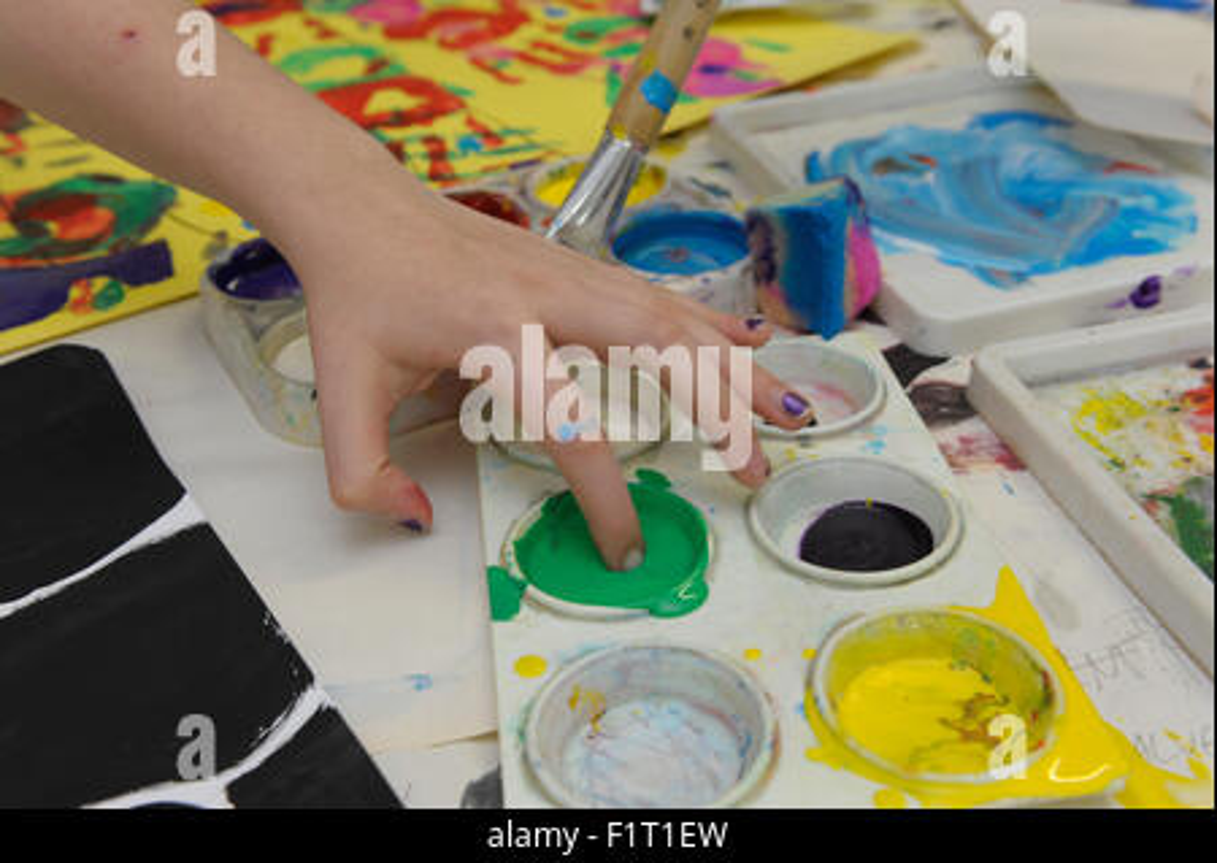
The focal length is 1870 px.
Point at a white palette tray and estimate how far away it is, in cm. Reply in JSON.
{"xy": [745, 599], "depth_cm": 45.5}
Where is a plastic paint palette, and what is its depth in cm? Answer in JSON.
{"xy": [761, 642], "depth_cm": 44.3}
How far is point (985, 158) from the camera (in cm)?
64.5
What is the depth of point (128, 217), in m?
0.644
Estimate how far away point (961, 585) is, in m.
0.452
